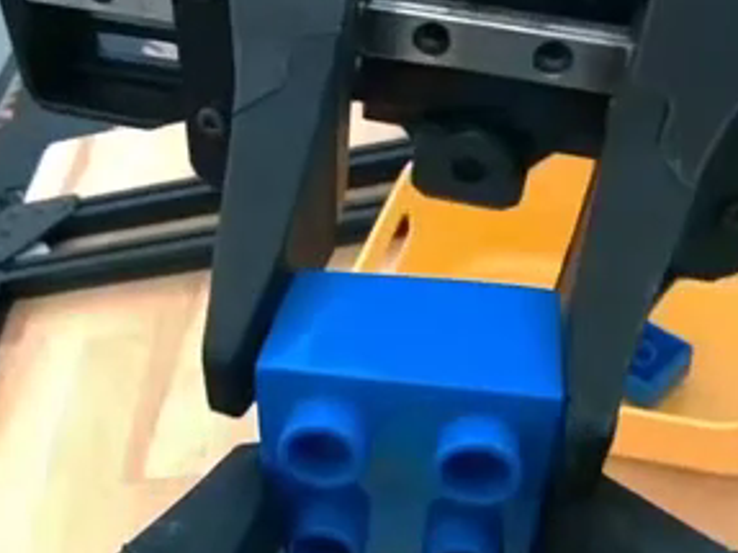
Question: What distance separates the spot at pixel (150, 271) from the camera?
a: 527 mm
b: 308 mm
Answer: a: 527 mm

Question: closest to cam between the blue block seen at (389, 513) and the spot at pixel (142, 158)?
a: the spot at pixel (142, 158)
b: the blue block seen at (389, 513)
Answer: b: the blue block seen at (389, 513)

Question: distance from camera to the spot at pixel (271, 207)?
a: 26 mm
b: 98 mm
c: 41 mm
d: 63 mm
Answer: b: 98 mm

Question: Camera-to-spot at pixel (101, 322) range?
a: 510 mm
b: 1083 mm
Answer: a: 510 mm

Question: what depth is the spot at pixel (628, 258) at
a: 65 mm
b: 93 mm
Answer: b: 93 mm

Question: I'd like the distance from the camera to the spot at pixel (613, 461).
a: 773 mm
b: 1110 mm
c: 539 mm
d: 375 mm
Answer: d: 375 mm

